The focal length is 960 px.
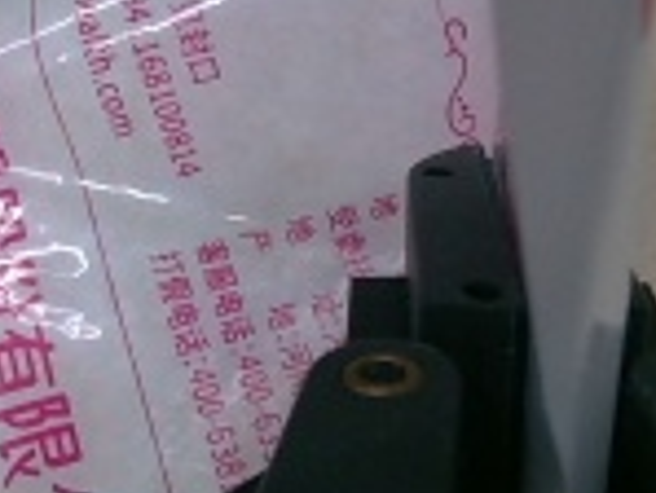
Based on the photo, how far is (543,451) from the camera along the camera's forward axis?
0.261ft

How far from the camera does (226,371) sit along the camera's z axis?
11.2 centimetres

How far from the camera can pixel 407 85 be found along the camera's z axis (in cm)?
13.0

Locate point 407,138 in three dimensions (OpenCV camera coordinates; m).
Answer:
(0.011, -0.014, 0.128)

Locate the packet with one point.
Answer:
[160, 209]

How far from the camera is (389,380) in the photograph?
7.8 cm

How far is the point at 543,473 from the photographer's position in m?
0.079

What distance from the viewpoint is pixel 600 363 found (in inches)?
3.02

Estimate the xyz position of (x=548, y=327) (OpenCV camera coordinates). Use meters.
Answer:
(0.019, 0.007, 0.080)

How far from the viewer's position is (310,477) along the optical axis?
65 millimetres

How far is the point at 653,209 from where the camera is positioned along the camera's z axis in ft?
0.426
